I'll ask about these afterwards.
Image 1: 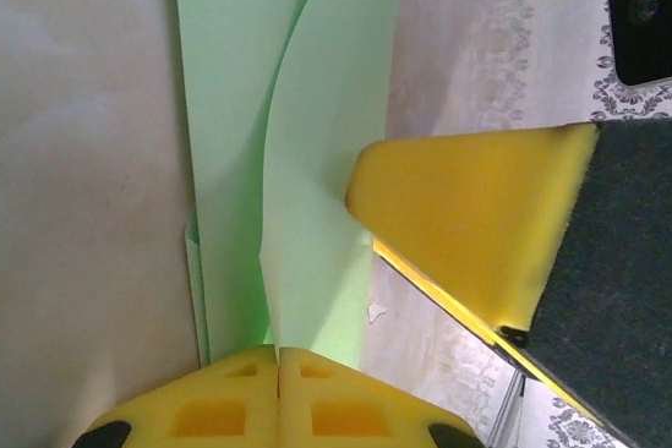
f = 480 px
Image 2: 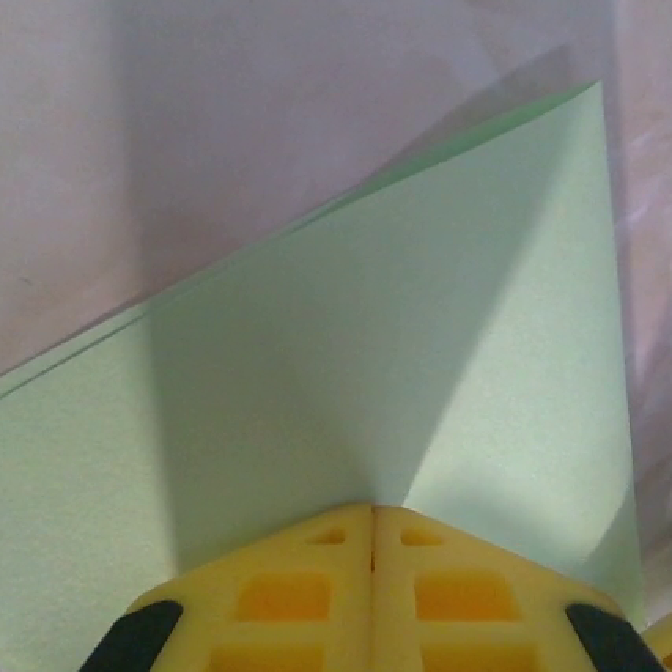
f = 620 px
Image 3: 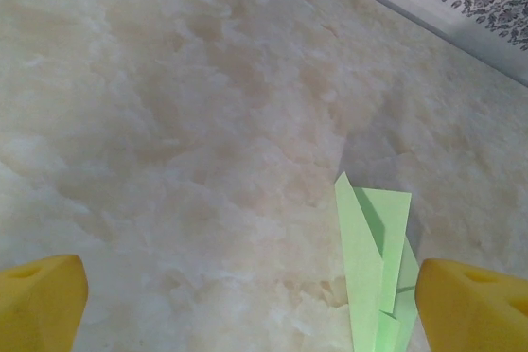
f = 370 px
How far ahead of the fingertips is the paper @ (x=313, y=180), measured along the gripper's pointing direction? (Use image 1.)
~2.7 cm

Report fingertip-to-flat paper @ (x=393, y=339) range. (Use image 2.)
~3.2 cm

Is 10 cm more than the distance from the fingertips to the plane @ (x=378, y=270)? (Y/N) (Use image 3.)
N

